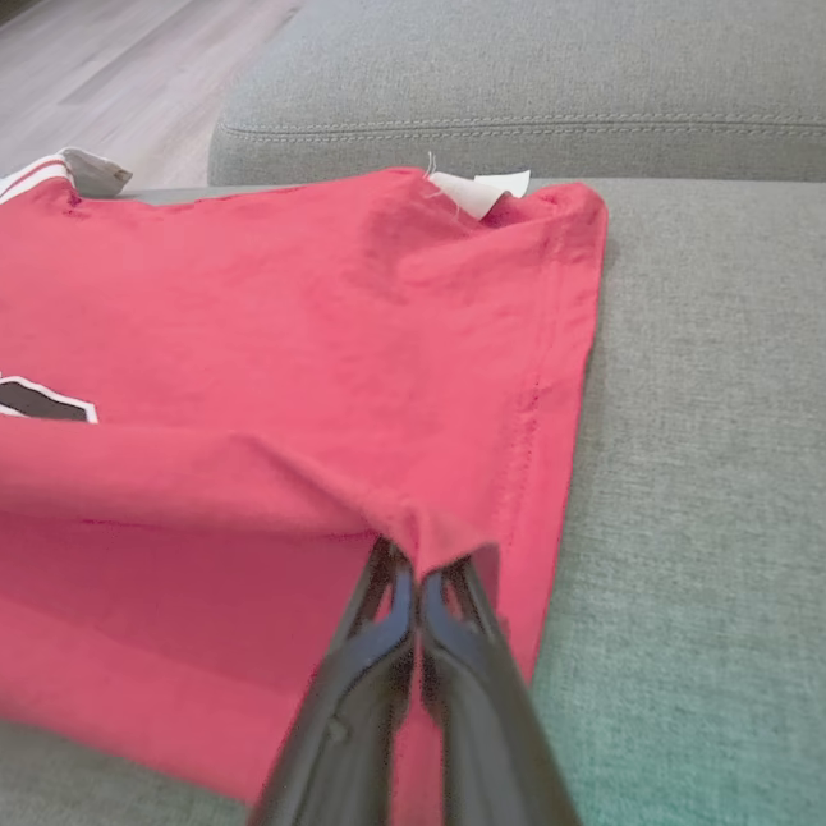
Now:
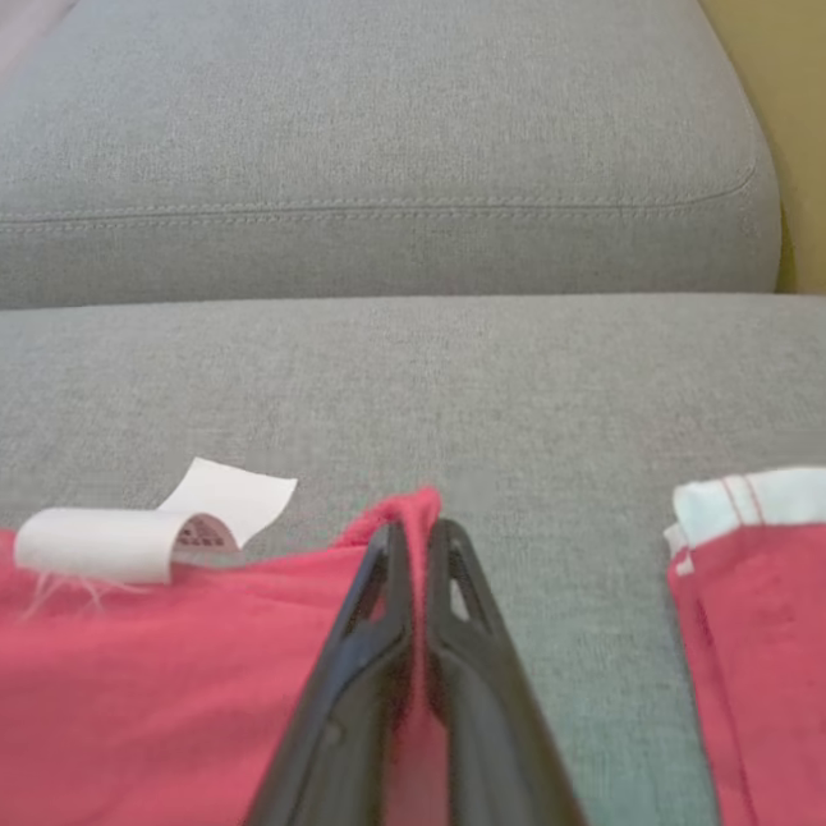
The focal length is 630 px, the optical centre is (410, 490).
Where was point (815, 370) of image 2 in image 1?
out of view
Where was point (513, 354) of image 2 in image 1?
[774, 201]
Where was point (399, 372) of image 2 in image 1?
[666, 208]
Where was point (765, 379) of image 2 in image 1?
out of view
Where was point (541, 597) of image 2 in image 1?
[821, 353]
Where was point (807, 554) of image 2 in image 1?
out of view
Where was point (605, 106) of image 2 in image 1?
out of view
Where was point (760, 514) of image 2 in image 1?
out of view
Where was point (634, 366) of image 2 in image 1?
out of view
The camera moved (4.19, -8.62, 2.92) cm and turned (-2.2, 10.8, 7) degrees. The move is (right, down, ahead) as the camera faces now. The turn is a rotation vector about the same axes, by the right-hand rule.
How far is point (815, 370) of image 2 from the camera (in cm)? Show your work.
In image 1: out of view, so can't triangulate
Depth ≈ 22.3 cm
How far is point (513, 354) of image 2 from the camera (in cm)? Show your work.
In image 1: (774, 201)
Lens distortion: small
With the camera's turn undone = (774, 201) rotated by (2.2, -10.8, -7) degrees = (599, 163)
Shift in y = 163 - 354 = -191 px
Pixels from centre = 163 - 490 = -327 px
Depth = (focal length · move down - pixels from centre · move ahead) / shift = (630 · (-8.62) - (-327) · 2.92) / (-191) = (-5430.6 - (-954.84)) / (-191) = -4475.76 / (-191) = 23.4 cm
